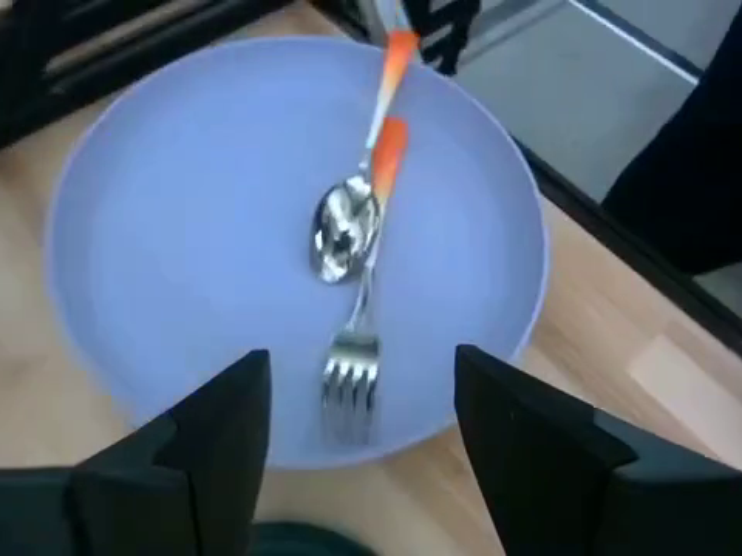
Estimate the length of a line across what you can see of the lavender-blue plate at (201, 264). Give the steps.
Actual size ≈ 24.7 cm
Edge pixels: (63, 174), (534, 322)
Apparent size = √((534 − 63)² + (322 − 174)²) = 494 px
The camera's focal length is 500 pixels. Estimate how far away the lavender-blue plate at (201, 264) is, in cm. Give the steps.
Distance = focal length × actual size ÷ apparent size = 500 × 24.7 ÷ 494 = 25.0 cm
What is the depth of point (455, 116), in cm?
29.2
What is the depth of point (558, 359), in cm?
24.6
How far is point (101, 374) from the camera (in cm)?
22.1
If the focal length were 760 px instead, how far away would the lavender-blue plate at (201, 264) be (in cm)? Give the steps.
Distance = focal length × actual size ÷ apparent size = 760 × 24.7 ÷ 494 = 38.0 cm
